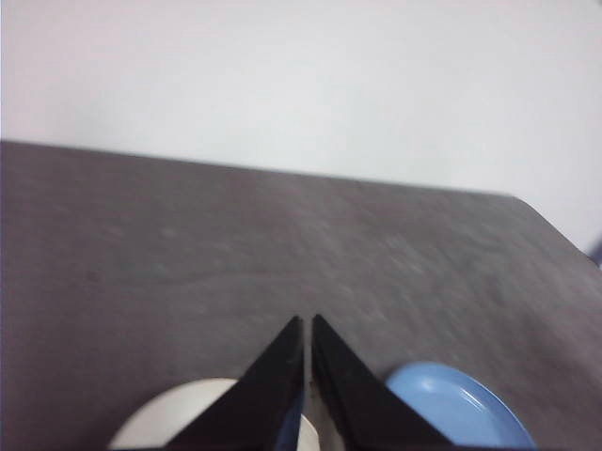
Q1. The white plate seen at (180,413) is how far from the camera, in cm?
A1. 40.2 cm

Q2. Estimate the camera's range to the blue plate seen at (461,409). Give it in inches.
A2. 20.7 in

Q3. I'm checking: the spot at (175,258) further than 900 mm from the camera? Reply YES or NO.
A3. NO

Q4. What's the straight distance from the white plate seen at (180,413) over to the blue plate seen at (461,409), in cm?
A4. 33.6 cm

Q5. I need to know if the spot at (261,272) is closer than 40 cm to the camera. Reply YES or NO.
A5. NO

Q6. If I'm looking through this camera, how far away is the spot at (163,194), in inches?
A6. 26.2 in

